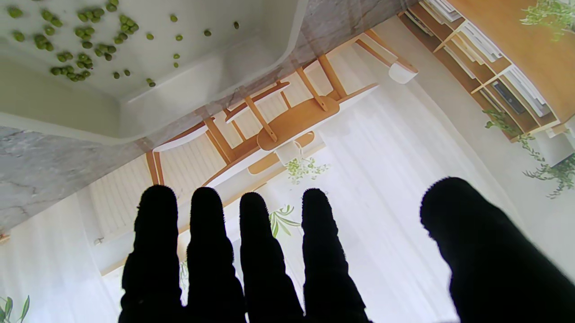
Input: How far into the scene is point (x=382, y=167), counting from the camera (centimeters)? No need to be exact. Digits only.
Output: 45
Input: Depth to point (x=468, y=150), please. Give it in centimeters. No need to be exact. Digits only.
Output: 44
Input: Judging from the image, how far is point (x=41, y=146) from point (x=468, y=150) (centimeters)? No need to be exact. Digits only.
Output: 64
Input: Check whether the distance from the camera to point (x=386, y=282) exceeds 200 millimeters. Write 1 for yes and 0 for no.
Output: 1
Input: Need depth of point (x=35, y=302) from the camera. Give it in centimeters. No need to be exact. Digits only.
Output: 45
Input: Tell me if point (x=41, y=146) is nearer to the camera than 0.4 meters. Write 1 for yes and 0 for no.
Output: 1
